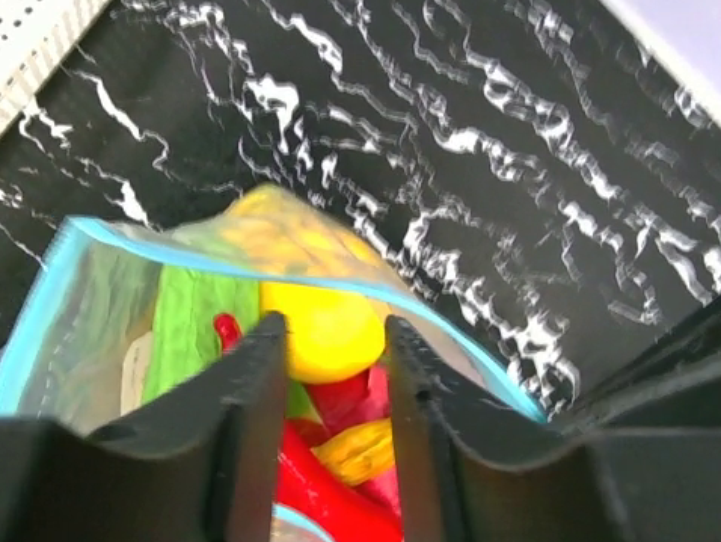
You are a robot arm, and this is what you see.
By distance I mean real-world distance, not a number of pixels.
What is the distance between the spot at (682, 292) and the spot at (584, 148), measured point to point? Round it.
=> Roughly 13cm.
which is nearer, the spot at (0, 228) or the spot at (106, 456)
=> The spot at (106, 456).
Give the 3D distance separating the spot at (106, 456) and the spot at (240, 492). Round it.
=> Roughly 4cm.
Checking: how far is the spot at (415, 59) from my camera right now? Round it.
=> Roughly 44cm.
